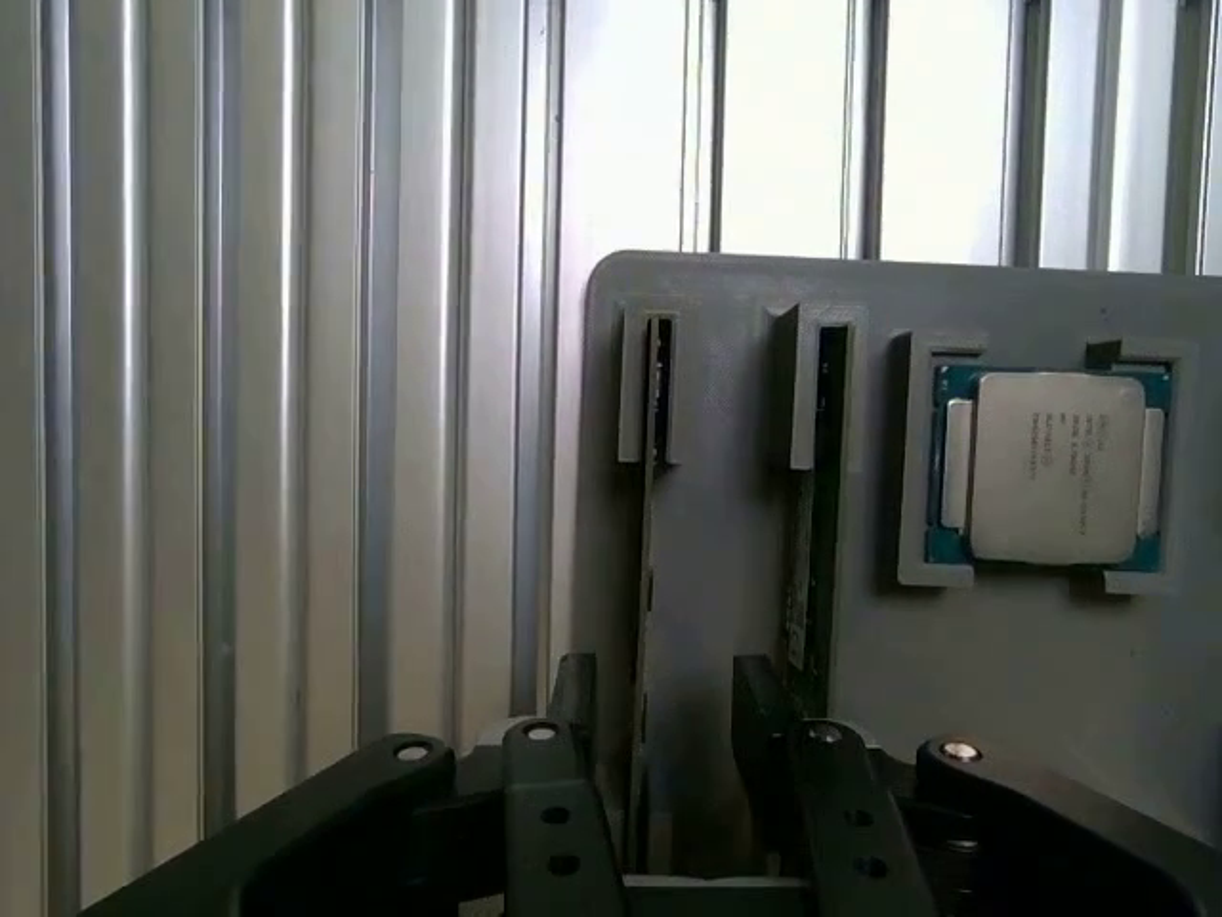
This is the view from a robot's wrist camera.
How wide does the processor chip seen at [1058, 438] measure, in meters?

0.038 meters

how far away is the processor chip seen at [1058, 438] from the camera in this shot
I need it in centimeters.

16.6 centimeters

